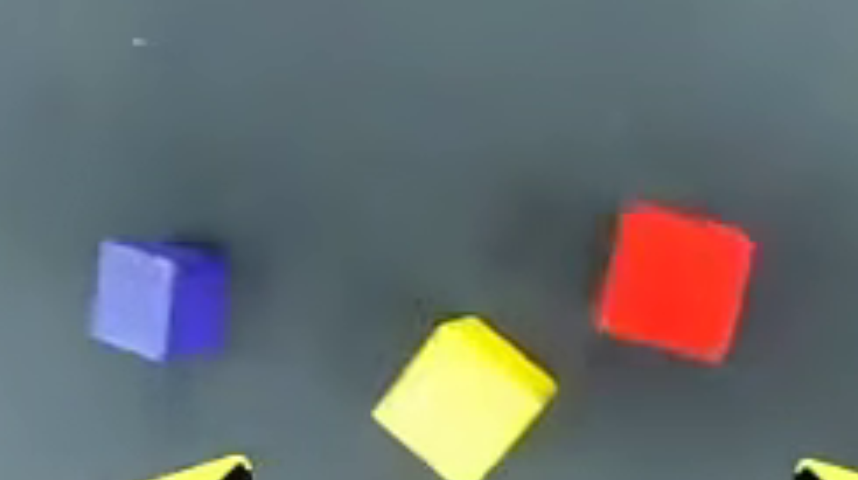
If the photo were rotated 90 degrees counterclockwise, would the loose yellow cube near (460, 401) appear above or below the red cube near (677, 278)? Below
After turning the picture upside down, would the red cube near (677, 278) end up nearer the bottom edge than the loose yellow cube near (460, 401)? Yes
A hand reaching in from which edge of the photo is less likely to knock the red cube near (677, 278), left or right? Left
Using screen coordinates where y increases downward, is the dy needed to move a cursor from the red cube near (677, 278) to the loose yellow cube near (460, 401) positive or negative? Positive
